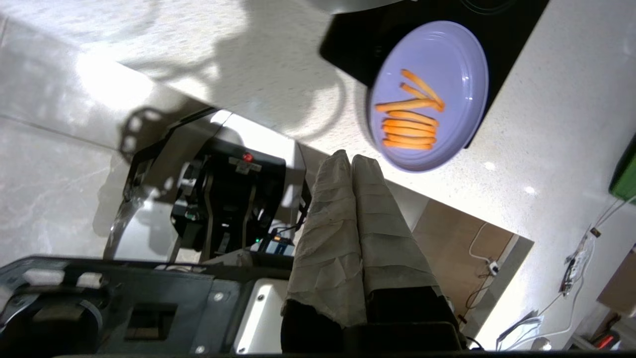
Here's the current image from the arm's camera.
Q: depth from camera for point x=583, y=32
A) 110 cm
B) 218 cm
C) 55 cm
A: C
Q: depth check: point x=607, y=78 vs the plate at pixel x=428, y=94, which is farther
A) point x=607, y=78
B) the plate at pixel x=428, y=94
A: A
Q: Is point x=30, y=226 farther from the camera than point x=544, y=71, or is it the other way around?
A) point x=30, y=226
B) point x=544, y=71
A: A
